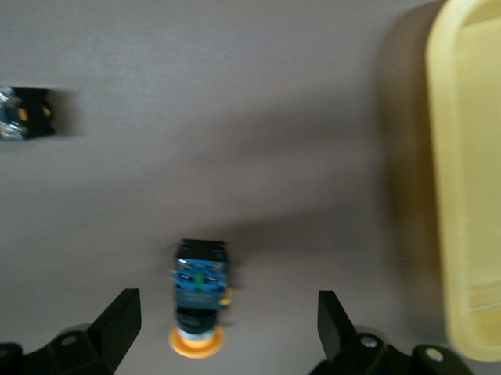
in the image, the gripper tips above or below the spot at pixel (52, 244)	Below
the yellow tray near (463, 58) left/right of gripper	Right
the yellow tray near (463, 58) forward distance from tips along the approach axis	1.7 inches
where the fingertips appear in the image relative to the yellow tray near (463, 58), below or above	Below
